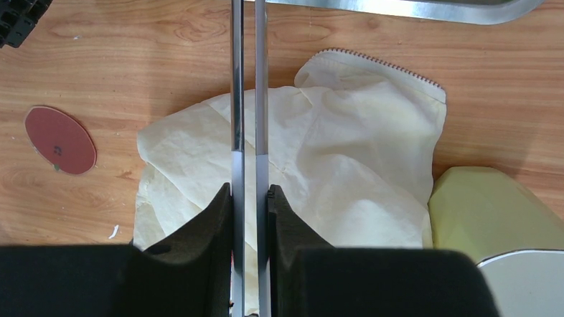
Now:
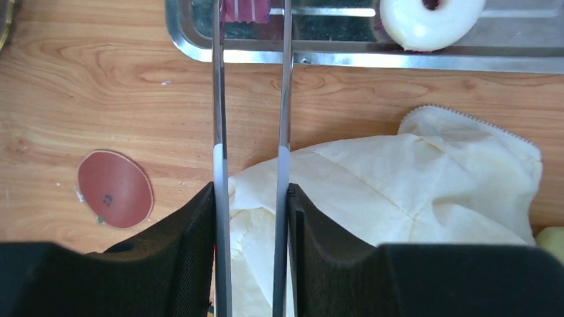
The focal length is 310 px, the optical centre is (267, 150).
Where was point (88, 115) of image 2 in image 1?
[18, 72]
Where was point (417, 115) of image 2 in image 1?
[314, 61]
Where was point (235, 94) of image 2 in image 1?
[143, 45]
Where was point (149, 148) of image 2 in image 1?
[80, 102]
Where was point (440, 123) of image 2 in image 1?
[341, 68]
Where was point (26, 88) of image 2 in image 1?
out of view
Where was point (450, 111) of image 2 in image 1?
[352, 54]
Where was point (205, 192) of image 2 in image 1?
on the gripper
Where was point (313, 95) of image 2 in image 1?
[217, 42]
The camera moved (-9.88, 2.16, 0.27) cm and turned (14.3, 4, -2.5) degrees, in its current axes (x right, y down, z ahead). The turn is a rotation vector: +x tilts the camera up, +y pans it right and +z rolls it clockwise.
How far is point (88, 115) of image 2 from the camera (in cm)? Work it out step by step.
Match in image 1: (18, 72)
Lens distortion: small
Corrected for the turn = (18, 72) rotated by (-14.3, -4, 2.5) degrees = (-8, 137)
Disparity in x = -8 − 88 = -96 px
Pixels from centre = -8 − 267 = -275 px
Depth = (focal length × move right − pixels from centre × move ahead) ÷ disparity = (310 × (-9.88) − (-275) × 0.27) ÷ (-96) = (-3062.8 − (-74.25)) ÷ (-96) = -2988.55 ÷ (-96) = 31.1 cm
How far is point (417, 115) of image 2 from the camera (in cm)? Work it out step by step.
Match in image 1: (314, 61)
Lens distortion: small
Corrected for the turn = (314, 61) rotated by (-14.3, -4, 2.5) degrees = (293, 143)
Disparity in x = 293 − 417 = -124 px
Pixels from centre = 293 − 267 = 26 px
Depth = (focal length × move right − pixels from centre × move ahead) ÷ disparity = (310 × (-9.88) − 26 × 0.27) ÷ (-124) = (-3062.8 − 7.02) ÷ (-124) = -3069.82 ÷ (-124) = 24.8 cm
